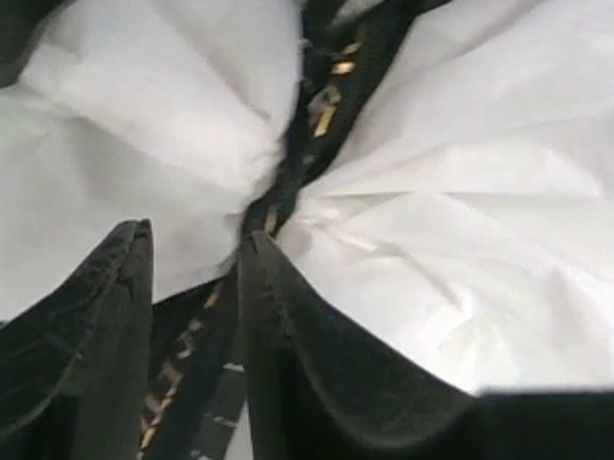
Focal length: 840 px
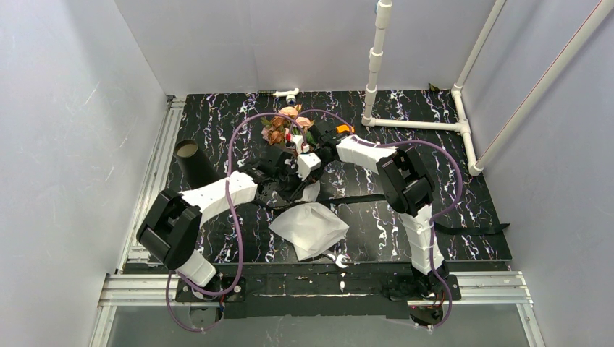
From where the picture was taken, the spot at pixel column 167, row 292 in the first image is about eighteen centimetres away.
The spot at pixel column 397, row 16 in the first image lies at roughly twenty centimetres from the camera.
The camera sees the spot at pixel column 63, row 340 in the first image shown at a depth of nine centimetres.
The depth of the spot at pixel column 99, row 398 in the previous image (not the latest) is nine centimetres.
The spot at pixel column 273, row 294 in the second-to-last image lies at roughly eleven centimetres from the camera.
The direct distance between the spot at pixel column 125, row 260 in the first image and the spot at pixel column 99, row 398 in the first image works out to four centimetres.
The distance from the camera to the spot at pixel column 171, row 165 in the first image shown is seventeen centimetres.
